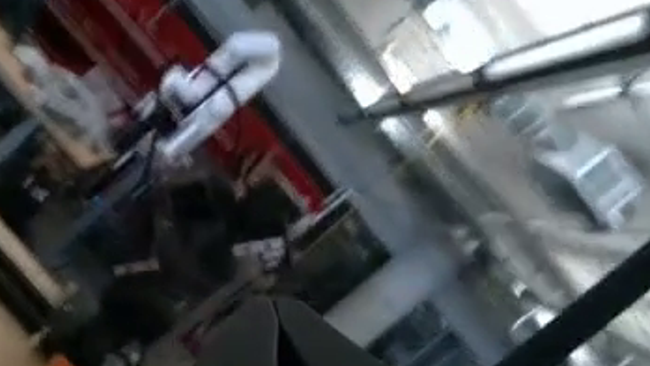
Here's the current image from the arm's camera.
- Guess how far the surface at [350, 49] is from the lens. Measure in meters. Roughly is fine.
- 4.40 meters.
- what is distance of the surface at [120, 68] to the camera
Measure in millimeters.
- 4411 millimeters.
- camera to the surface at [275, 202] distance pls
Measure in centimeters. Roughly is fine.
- 63 centimeters.
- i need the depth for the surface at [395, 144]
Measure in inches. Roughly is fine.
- 183 inches.
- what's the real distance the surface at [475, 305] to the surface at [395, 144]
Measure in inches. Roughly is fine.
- 53 inches.
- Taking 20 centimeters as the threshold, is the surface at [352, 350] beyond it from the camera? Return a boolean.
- False
